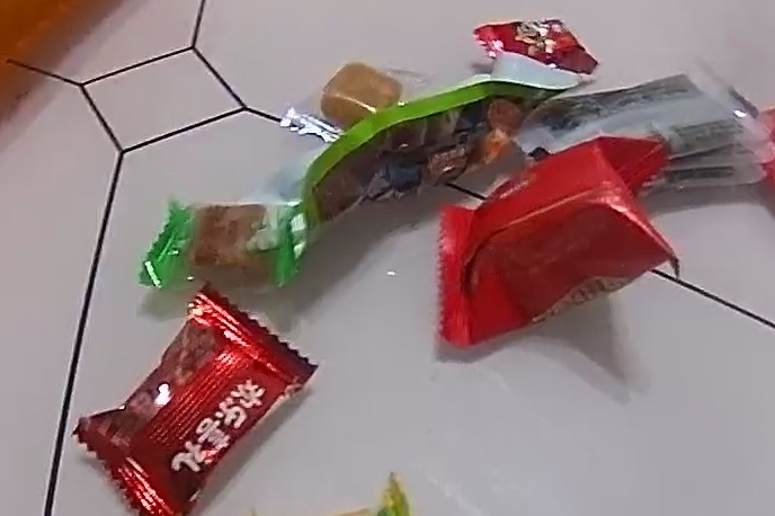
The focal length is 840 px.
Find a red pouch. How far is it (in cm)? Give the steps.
Position in the image: (225, 372)
Endpoints: (118, 487), (260, 322)
Apparent size = √((260 - 118)² + (487 - 322)²) = 218 px
Physical size ≈ 5.1 cm
Depth = focal length · physical size / apparent size = 840 · 5.1 / 218 = 19.7 cm
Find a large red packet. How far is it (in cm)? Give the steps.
Position in the image: (563, 234)
Endpoints: (510, 180), (563, 308)
Apparent size = √((563 - 510)² + (308 - 180)²) = 139 px
Physical size ≈ 3.6 cm
Depth = focal length · physical size / apparent size = 840 · 3.6 / 139 = 21.8 cm
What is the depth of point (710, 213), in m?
0.258
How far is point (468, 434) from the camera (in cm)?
20.5
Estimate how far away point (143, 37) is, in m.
0.303
